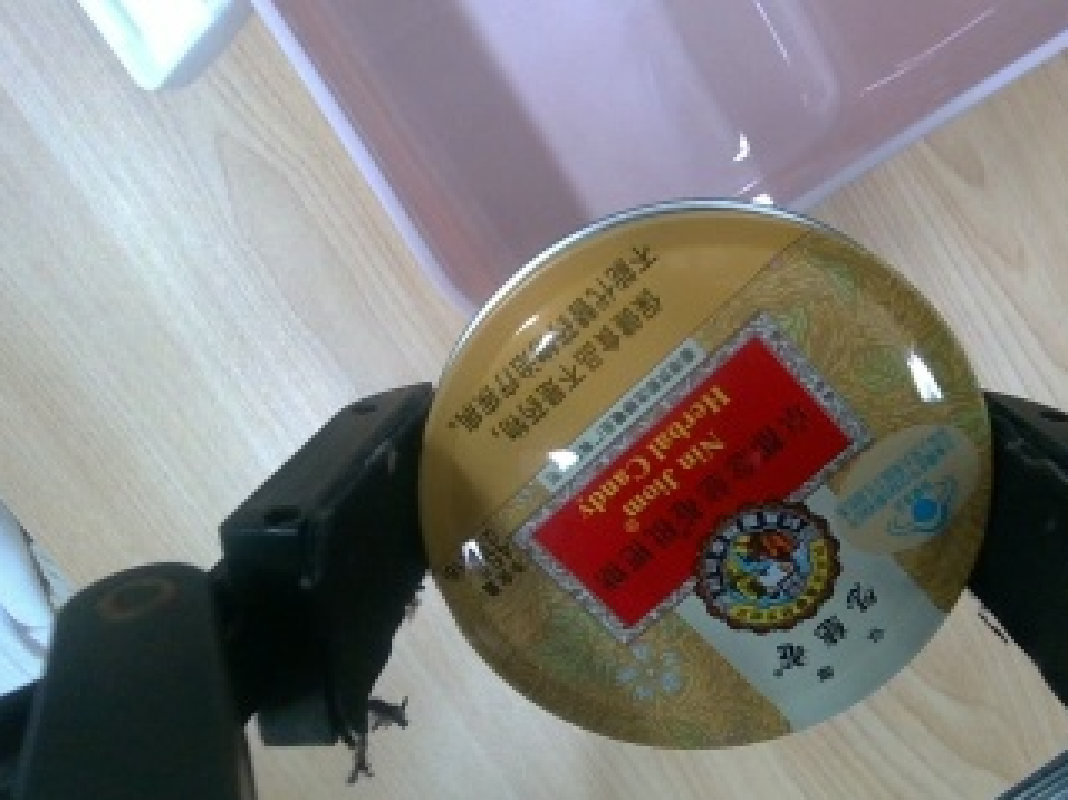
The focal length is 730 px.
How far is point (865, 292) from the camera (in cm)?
7.9
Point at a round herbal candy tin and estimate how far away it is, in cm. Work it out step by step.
Position in the image: (708, 476)
Edge pixels: (423, 475), (989, 475)
Span in pixels = 989 - 423 = 566 px
True span ~ 6.6 cm
Depth = focal length * true span / span in pixels = 730 * 6.6 / 566 = 8.5 cm
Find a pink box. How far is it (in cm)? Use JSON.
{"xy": [530, 115], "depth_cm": 24.6}
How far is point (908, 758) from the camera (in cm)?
29.6
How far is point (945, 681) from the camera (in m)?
0.294
